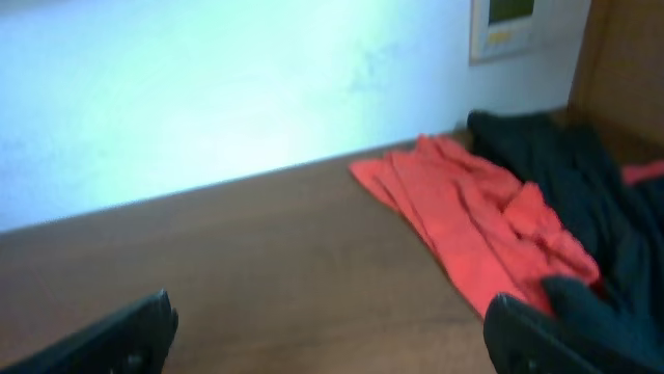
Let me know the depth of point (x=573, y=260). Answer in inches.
approx. 14.2 in
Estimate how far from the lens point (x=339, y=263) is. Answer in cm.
approx. 46.5 cm
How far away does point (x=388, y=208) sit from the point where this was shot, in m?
approx. 0.540 m
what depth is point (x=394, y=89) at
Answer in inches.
approx. 25.7 in
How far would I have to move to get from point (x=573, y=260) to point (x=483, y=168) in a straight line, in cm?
approx. 19.5 cm
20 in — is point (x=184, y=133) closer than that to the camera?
no
